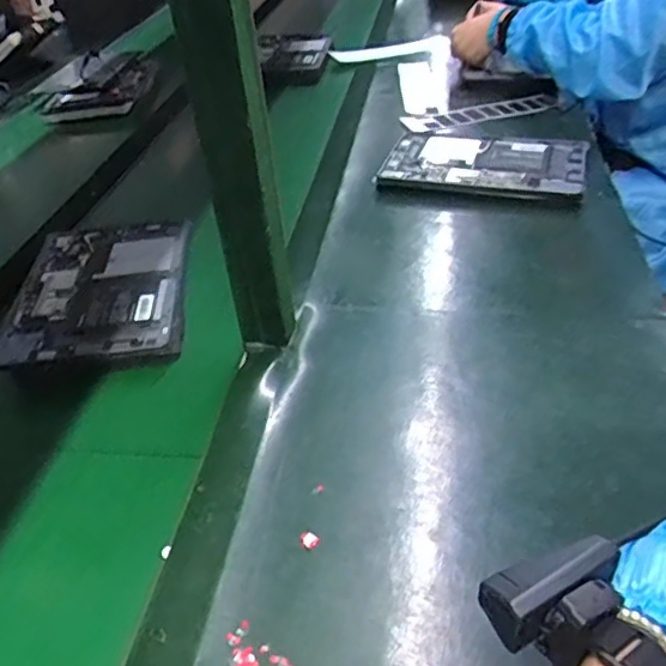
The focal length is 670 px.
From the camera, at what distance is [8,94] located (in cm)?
134.8

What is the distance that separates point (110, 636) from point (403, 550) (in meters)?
0.193

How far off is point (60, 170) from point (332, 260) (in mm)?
795

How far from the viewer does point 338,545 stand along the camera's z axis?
1.508 ft

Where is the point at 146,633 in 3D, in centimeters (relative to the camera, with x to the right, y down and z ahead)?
(-11.4, 18.3, 41.0)

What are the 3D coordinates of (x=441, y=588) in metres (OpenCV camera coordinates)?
(0.069, 0.162, 0.426)

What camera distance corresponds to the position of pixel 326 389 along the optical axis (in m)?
0.581

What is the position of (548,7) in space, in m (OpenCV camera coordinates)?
(0.342, -0.517, 1.067)

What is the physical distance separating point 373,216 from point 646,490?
0.475 meters

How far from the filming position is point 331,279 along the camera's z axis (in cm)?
70.5

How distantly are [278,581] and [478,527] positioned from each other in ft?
0.457

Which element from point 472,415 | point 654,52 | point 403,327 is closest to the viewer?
point 472,415

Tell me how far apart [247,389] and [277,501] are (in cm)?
11.9

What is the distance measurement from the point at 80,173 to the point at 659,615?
49.05 inches

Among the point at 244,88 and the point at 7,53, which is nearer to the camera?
the point at 244,88

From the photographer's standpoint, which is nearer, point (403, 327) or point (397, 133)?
point (403, 327)

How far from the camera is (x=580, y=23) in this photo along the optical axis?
99.1cm

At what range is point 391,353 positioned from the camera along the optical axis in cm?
61.4

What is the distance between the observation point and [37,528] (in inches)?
19.05

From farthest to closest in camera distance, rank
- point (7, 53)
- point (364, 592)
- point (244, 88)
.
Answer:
point (7, 53) → point (244, 88) → point (364, 592)

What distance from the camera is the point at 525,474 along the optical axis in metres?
0.496

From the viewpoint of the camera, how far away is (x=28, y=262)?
0.756m

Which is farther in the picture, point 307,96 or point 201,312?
point 307,96
